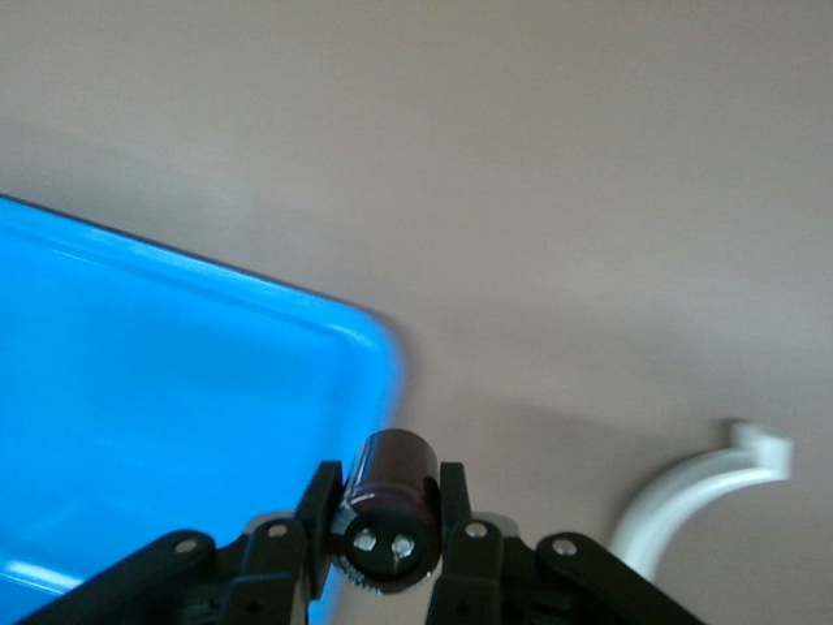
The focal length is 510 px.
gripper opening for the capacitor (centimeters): 3
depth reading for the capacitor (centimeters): 13
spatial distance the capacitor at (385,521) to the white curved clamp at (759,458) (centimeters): 25
